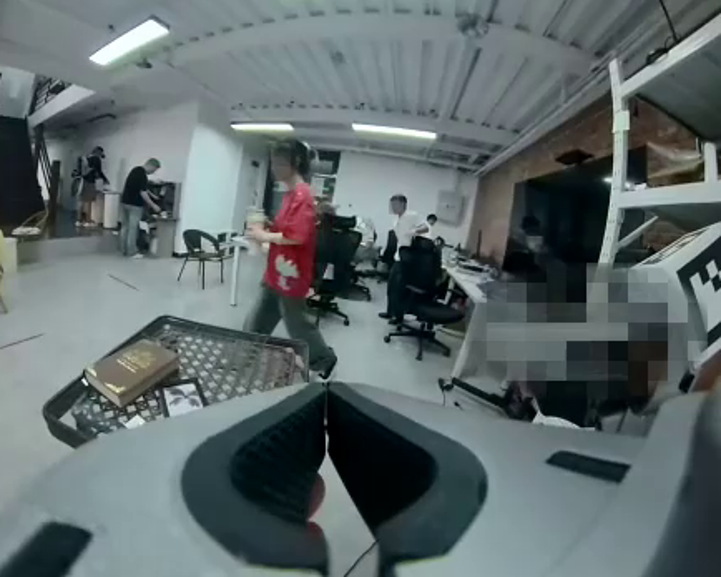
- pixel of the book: (133, 369)
